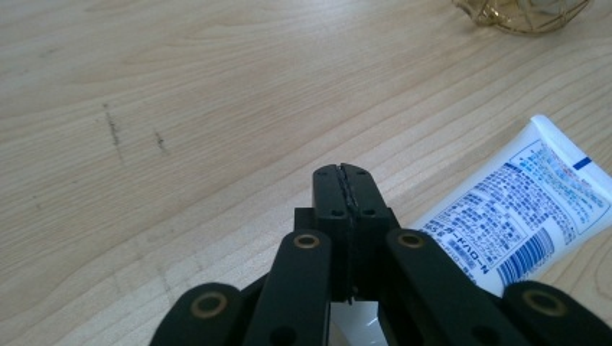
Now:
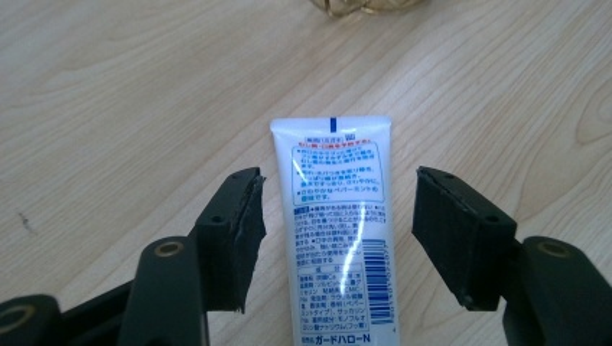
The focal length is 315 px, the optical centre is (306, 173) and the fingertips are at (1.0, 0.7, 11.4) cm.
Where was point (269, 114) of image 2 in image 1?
[405, 96]
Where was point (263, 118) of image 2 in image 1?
[398, 98]
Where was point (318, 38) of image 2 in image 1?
[454, 43]
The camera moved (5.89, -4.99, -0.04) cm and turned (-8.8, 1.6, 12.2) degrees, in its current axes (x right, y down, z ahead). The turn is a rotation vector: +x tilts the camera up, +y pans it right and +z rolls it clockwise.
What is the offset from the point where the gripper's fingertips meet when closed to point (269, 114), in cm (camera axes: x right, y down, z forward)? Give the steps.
In image 1: (405, 96)
Lens distortion: small
Corrected for the turn = (405, 96) rotated by (8.8, -1.6, -12.2) degrees = (376, 24)
Shift in x = 376 − 269 = 107 px
Pixels from centre = 376 − 306 = 70 px
Depth = (focal length × move right − pixels from centre × move ahead) / shift = (315 × 5.89 − 70 × (-0.04)) / 107 = (1855.35 − (-2.8)) / 107 = 1858.15 / 107 = 17.4 cm
Right of the camera = (x − centre x) × depth / focal length = (269 − 306) × 17.4 / 315 = -2.0 cm
Down from the camera = (y − centre y) × depth / focal length = (114 − 173) × 17.4 / 315 = -3.3 cm
Offset = (right, down, depth) − fingertips = (-2.0, -3.3, 17.4) − (1.0, 0.7, 11.4) = (-3.0, -4.0, 6.0) cm
Between the fingers? no
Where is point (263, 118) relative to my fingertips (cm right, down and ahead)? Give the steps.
In image 1: (398, 98)
Lens distortion: small
Corrected for the turn = (398, 98) rotated by (8.8, -1.6, -12.2) degrees = (369, 27)
Shift in x = 369 − 263 = 106 px
Pixels from centre = 369 − 306 = 63 px
Depth = (focal length × move right − pixels from centre × move ahead) / shift = (315 × 5.89 − 63 × (-0.04)) / 106 = (1855.35 − (-2.52)) / 106 = 1857.87 / 106 = 17.5 cm
Right of the camera = (x − centre x) × depth / focal length = (263 − 306) × 17.5 / 315 = -2.4 cm
Down from the camera = (y − centre y) × depth / focal length = (118 − 173) × 17.5 / 315 = -3.1 cm
Offset = (right, down, depth) − fingertips = (-2.4, -3.1, 17.5) − (1.0, 0.7, 11.4) = (-3.4, -3.8, 6.1) cm
Between the fingers? no
